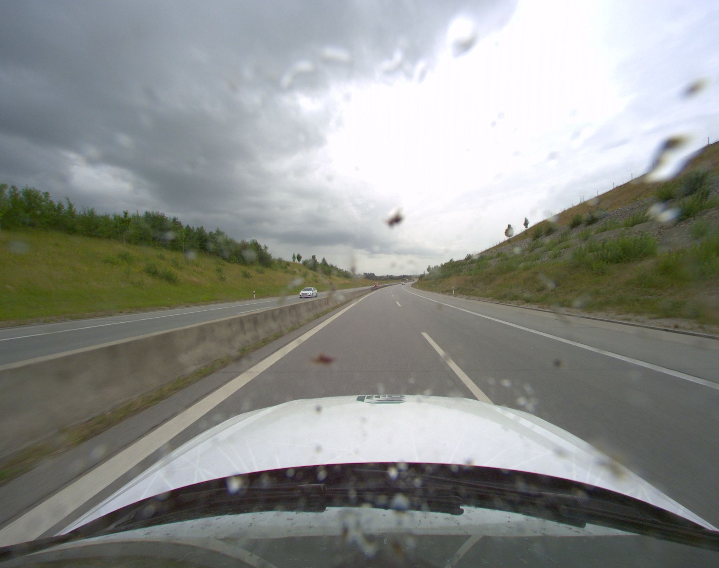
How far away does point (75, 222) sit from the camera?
1366 inches

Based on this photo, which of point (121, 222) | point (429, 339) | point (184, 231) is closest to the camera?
point (429, 339)

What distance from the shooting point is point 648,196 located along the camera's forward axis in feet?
108

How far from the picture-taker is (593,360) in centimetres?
554

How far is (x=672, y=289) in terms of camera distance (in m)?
11.8

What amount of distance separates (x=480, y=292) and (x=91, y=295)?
34384mm

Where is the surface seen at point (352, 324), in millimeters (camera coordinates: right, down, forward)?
(-230, 1547, 11426)

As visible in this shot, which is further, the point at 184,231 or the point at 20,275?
the point at 184,231

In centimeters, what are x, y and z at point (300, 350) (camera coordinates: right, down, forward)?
(-136, 154, 706)

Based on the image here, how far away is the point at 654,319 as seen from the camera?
33.0 ft

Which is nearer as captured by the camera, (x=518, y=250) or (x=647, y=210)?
(x=647, y=210)

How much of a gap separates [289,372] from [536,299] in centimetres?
1922

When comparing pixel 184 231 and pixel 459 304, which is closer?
pixel 459 304

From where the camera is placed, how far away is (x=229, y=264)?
58718 mm

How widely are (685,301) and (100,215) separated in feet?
181

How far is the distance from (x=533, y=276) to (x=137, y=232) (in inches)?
1953

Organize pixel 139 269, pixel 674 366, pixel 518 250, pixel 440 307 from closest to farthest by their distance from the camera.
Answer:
pixel 674 366 → pixel 440 307 → pixel 139 269 → pixel 518 250

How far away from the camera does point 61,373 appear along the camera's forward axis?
3.45 metres

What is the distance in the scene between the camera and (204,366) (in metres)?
5.63

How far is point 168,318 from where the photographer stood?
17421 mm

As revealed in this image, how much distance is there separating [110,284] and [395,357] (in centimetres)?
2831

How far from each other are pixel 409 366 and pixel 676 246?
1804cm

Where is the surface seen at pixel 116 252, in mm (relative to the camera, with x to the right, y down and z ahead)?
(-27122, -3479, 34959)
